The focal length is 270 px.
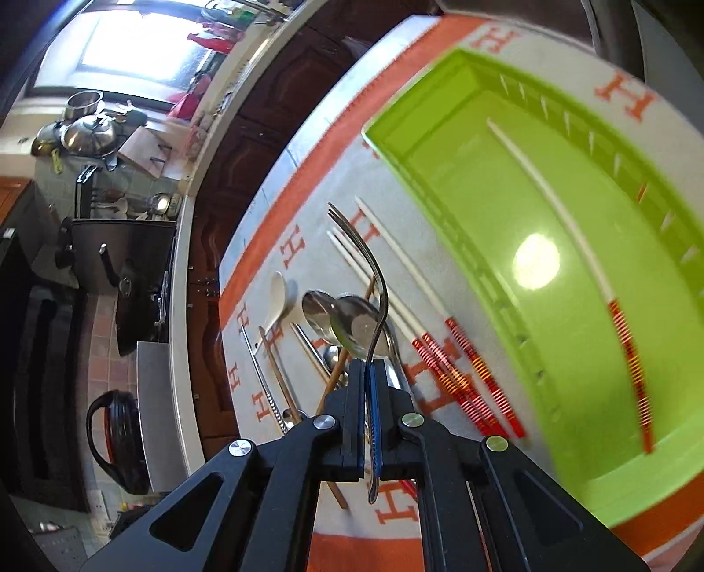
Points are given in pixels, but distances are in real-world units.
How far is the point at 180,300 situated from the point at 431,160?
61.4 cm

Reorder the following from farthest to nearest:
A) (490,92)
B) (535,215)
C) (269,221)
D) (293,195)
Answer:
(269,221) → (293,195) → (490,92) → (535,215)

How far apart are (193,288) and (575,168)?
0.754 meters

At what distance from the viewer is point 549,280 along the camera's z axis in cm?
13.0

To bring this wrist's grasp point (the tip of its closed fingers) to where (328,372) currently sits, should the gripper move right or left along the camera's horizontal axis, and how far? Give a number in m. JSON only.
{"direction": "left", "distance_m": 0.035}

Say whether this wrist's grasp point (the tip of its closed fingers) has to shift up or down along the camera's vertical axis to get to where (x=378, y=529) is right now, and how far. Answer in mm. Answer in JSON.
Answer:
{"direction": "down", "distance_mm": 176}

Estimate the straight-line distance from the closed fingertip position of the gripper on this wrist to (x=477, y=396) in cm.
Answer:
7.9

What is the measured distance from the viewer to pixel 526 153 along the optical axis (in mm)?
140

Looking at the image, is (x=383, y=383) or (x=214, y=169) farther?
(x=214, y=169)

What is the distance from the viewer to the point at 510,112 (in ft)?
0.481

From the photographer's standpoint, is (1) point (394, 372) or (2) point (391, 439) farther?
(1) point (394, 372)

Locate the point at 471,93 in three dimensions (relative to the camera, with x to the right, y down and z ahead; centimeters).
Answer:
(9.1, -17.8, 16.5)

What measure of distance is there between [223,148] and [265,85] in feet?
0.842

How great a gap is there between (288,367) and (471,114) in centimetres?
32.3

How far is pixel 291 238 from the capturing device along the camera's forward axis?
0.336 metres

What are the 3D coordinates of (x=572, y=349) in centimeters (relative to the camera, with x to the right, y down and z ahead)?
(11.7, 2.7, 11.7)

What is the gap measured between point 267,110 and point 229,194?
0.347 meters

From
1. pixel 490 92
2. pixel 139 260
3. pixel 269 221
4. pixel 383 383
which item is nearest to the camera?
pixel 383 383

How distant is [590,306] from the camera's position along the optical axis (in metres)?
0.111

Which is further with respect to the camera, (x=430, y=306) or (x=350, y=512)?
(x=350, y=512)

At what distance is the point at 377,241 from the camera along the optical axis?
0.756ft

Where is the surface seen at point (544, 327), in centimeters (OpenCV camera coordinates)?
(10.5, 1.5, 13.0)

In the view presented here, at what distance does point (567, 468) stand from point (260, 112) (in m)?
1.002

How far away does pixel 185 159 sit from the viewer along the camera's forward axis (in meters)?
0.924

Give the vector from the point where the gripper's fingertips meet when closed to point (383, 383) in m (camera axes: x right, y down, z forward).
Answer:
(0.007, -0.004, -0.026)

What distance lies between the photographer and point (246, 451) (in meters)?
0.063

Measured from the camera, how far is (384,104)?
247mm
